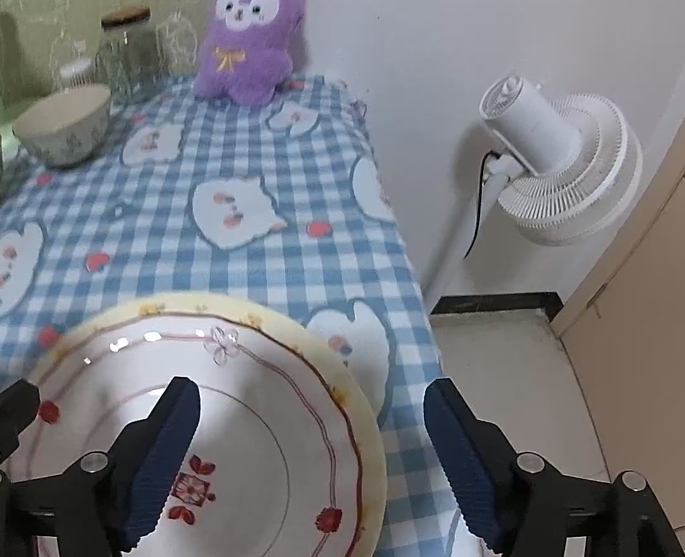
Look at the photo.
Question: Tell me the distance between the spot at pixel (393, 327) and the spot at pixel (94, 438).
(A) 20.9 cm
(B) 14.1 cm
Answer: A

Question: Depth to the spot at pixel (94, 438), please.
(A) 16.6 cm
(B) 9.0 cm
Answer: A

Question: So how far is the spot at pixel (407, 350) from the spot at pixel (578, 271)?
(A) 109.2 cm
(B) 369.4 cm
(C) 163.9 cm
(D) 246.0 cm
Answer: A

